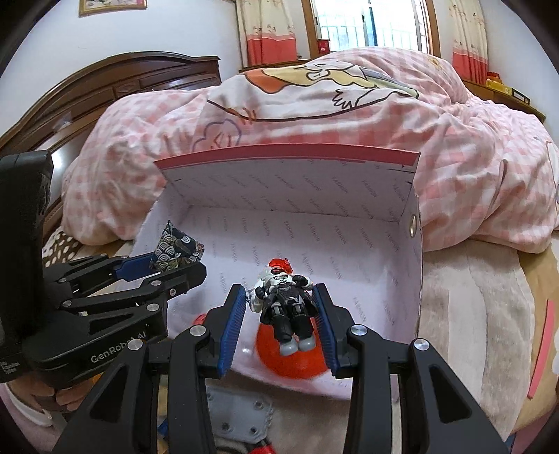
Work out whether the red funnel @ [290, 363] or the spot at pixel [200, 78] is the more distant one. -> The spot at pixel [200, 78] is the more distant one.
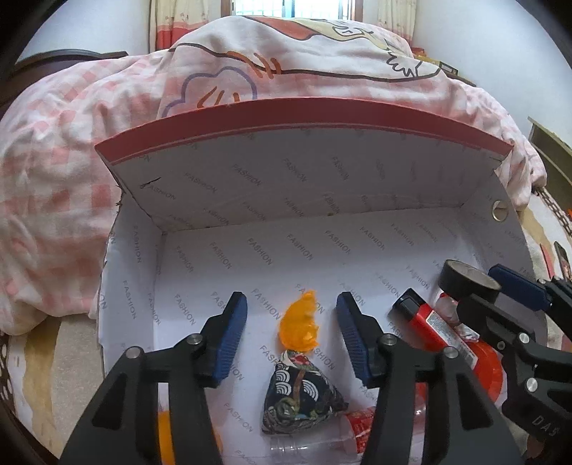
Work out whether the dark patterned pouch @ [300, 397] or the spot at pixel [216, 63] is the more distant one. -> The spot at pixel [216, 63] is the more distant one.
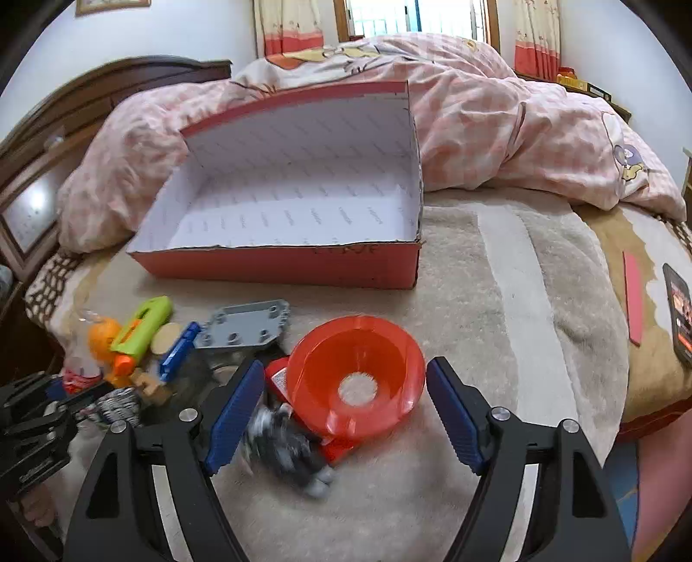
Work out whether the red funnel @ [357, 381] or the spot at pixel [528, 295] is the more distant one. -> The spot at pixel [528, 295] is the more distant one.
